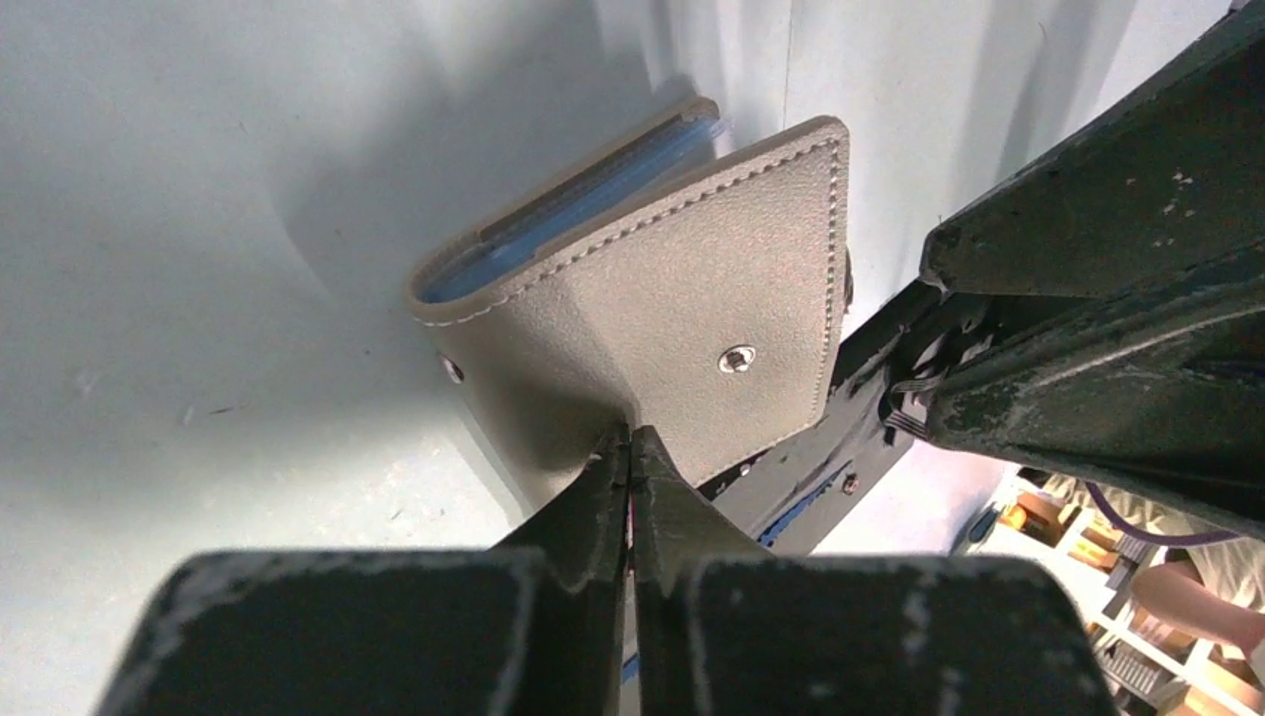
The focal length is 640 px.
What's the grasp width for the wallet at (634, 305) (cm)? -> About 8.1 centimetres.
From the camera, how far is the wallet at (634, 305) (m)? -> About 0.118 metres.
